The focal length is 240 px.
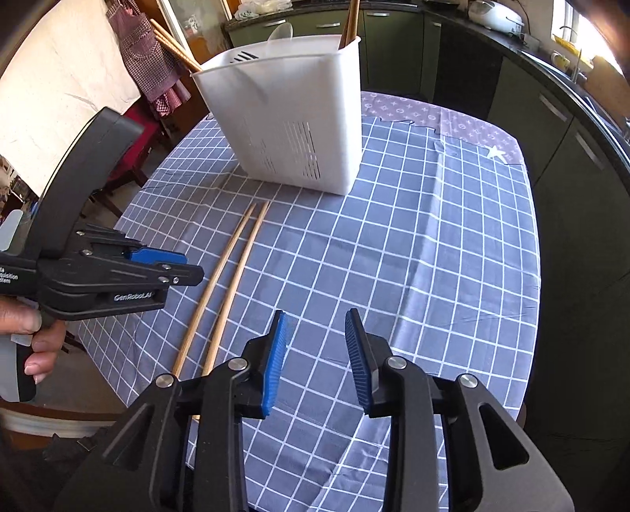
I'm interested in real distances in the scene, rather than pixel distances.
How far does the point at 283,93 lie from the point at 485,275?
23.8 centimetres

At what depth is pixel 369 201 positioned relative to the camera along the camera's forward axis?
246mm

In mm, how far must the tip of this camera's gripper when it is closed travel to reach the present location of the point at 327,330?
73

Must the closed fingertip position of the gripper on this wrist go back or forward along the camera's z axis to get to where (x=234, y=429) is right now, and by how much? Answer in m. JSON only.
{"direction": "back", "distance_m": 0.080}

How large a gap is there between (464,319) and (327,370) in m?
0.127

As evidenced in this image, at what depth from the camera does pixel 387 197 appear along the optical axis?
24.5cm

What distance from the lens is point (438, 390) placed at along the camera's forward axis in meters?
0.064

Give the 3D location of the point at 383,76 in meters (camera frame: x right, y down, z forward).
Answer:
(0.509, -1.321, 1.326)

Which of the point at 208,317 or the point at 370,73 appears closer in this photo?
the point at 208,317

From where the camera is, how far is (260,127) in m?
0.195

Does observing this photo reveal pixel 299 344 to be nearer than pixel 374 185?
Yes

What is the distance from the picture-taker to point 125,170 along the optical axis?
0.948 meters

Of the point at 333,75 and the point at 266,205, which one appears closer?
the point at 333,75

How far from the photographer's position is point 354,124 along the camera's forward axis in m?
0.183

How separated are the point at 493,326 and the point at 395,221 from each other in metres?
0.142

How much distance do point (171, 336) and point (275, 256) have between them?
142 mm

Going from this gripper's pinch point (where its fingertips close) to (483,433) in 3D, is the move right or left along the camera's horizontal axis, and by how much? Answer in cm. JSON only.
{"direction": "right", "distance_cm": 4.4}

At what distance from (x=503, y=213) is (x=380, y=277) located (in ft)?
0.575

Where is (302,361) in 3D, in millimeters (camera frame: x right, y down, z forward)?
(-9, 84, 190)

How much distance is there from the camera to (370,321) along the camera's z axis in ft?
0.640

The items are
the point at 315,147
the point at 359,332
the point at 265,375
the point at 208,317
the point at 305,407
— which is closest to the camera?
the point at 265,375

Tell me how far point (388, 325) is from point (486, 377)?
0.107m

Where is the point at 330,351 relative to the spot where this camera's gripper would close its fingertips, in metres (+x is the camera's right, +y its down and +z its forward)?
(0.013, 0.039, 0.061)

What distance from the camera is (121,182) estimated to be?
3.330 ft

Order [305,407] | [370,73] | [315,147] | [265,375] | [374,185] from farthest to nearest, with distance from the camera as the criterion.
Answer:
[370,73]
[374,185]
[315,147]
[305,407]
[265,375]

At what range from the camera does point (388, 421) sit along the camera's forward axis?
15.7 centimetres

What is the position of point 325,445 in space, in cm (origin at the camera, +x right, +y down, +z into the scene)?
(1.0, 15.1, 15.5)
